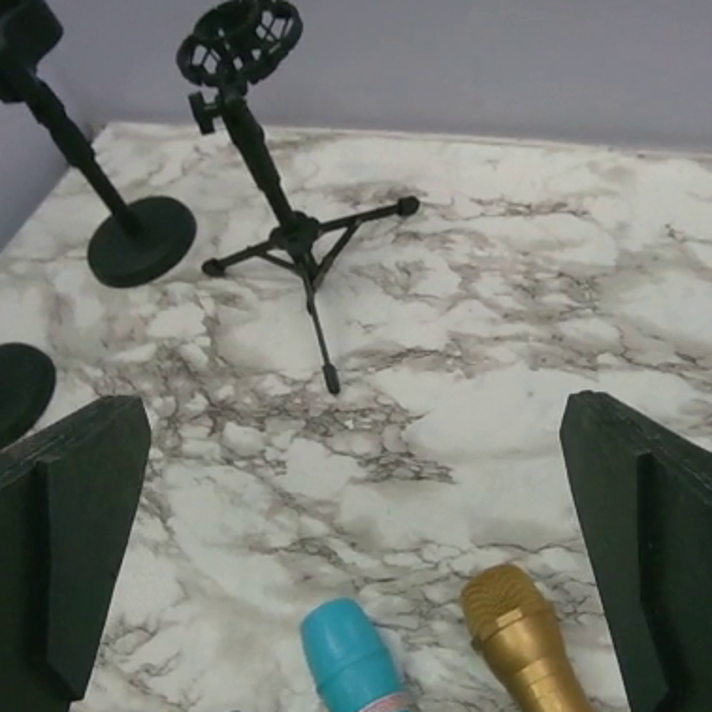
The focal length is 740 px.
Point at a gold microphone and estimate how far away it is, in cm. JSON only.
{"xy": [511, 616], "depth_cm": 38.3}
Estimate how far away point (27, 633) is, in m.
0.10
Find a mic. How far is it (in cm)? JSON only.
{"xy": [351, 663], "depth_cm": 39.4}
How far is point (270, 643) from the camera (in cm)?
45.4
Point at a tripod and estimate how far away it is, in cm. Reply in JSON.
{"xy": [242, 38], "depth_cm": 51.4}
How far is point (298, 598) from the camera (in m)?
0.47
